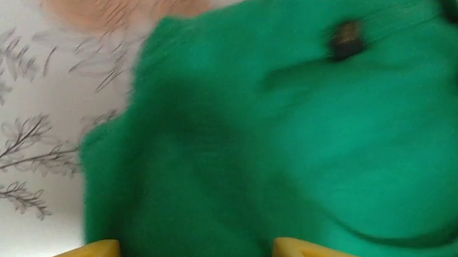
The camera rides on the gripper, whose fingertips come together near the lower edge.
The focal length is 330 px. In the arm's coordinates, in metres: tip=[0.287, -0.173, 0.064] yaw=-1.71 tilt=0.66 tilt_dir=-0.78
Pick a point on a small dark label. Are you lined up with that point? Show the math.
Small dark label: pixel (347, 44)
Where the gripper would land if it went straight down: (195, 252)
Offset right in the picture ≈ 0.078 m
Offset up in the picture ≈ 0.073 m
Picture right, in the arm's axes = (cos(yaw), sin(yaw)) = (cos(-1.71), sin(-1.71)) = (-0.139, -0.990)
Picture up, in the arm's axes = (-sin(yaw), cos(yaw)) = (0.990, -0.139)
Move = offset right × picture right + offset up × picture up = 0.078 × (-0.139, -0.990) + 0.073 × (0.990, -0.139) = (0.061, -0.087) m
Goal = tip + move = (0.287, -0.173) + (0.061, -0.087) = (0.348, -0.260) m
Distance to move = √(0.061² + (-0.087)²) = 0.106 m
Lined up (within 0.02 m)? 0.106 ≥ 0.02, so no
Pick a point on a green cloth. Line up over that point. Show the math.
Green cloth: pixel (200, 208)
Where the gripper would land if it went straight down: (195, 252)
Offset right in the picture ≈ 0.003 m
Offset up in the picture ≈ 0.013 m
Picture right, in the arm's axes = (cos(yaw), sin(yaw)) = (cos(-1.71), sin(-1.71)) = (-0.139, -0.990)
Picture up, in the arm's axes = (-sin(yaw), cos(yaw)) = (0.990, -0.139)
Move = offset right × picture right + offset up × picture up = 0.003 × (-0.139, -0.990) + 0.013 × (0.990, -0.139) = (0.012, -0.005) m
Goal = tip + move = (0.287, -0.173) + (0.012, -0.005) = (0.299, -0.178) m
Distance to move = √(0.012² + (-0.005)²) = 0.013 m
Lined up already (within 0.02 m)? 0.013 < 0.02, so yes
